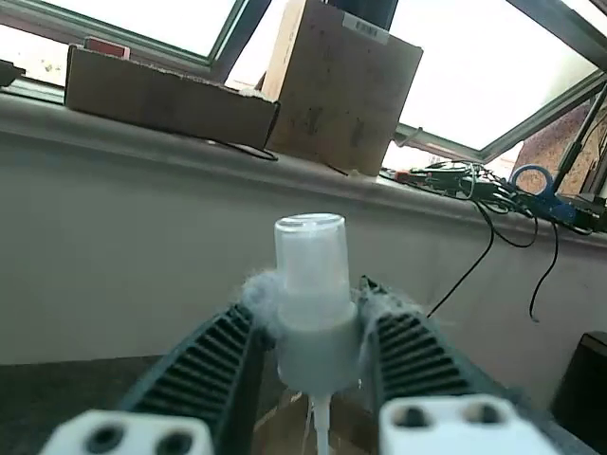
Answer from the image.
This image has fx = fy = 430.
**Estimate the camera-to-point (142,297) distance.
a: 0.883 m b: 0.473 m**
b

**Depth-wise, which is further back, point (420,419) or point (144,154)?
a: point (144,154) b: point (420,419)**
a

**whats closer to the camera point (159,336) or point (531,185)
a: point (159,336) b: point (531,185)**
a

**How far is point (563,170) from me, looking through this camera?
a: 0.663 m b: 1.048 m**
b

